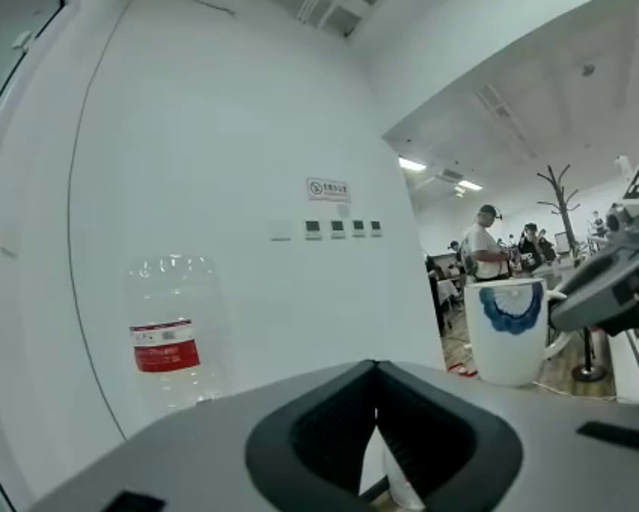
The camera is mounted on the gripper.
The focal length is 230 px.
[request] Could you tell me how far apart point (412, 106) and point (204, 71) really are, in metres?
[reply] Close to 1.258 metres.
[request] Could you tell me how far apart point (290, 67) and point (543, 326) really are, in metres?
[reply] Close to 1.712 metres.
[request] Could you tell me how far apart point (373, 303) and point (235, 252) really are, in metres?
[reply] Close to 0.696 metres.
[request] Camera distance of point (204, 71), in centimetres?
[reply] Roughly 92.9 centimetres from the viewpoint.
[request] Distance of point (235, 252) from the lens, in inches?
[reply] Around 34.4 inches.
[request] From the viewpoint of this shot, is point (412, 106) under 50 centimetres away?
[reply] No.
